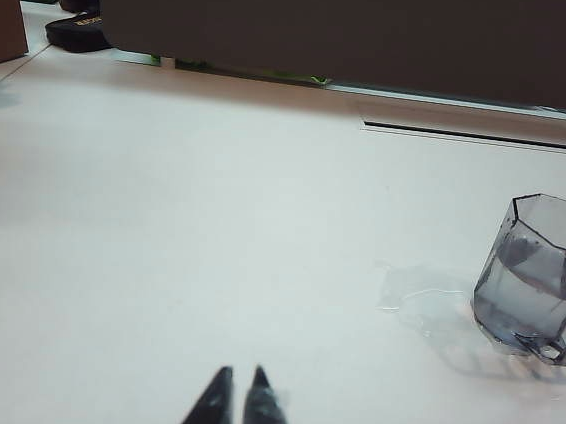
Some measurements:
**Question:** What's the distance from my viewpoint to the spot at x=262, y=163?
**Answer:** Somewhere near 55.1 cm.

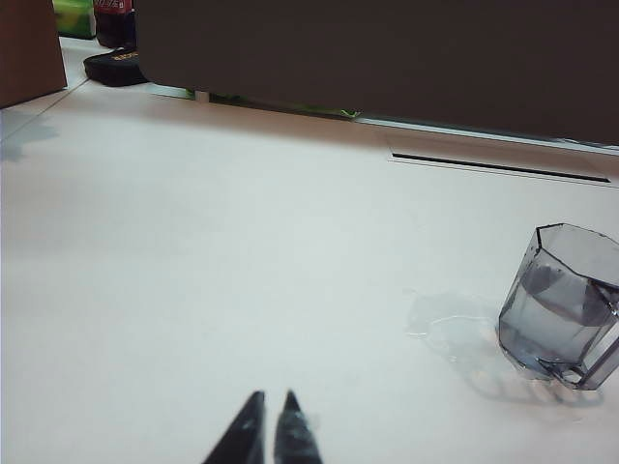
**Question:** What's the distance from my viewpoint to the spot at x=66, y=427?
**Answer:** Somewhere near 27.0 cm.

